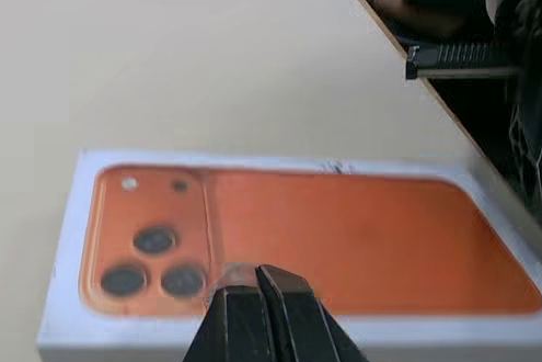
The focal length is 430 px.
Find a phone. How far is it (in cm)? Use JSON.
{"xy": [161, 261], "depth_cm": 13.2}
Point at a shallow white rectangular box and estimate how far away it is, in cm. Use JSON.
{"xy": [97, 340], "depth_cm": 11.4}
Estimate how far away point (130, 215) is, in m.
0.144
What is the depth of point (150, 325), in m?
0.118
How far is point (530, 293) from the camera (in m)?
0.135
